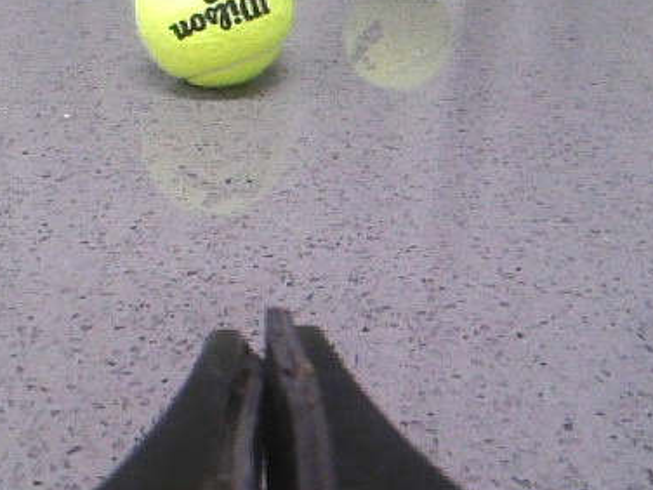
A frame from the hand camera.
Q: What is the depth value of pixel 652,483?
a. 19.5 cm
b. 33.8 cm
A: a.
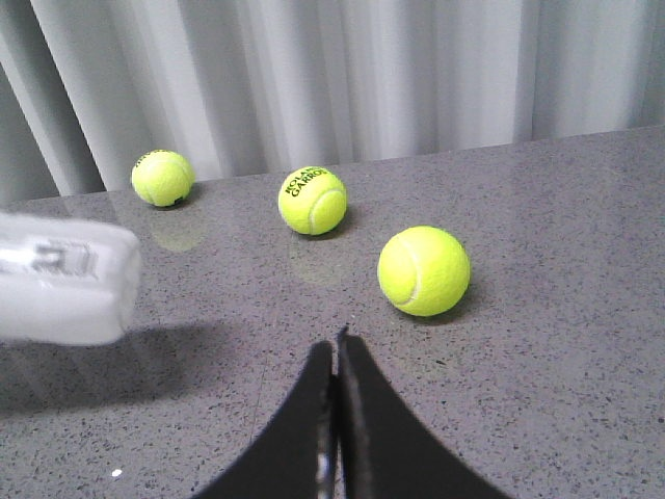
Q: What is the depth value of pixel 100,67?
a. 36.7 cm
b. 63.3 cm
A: b.
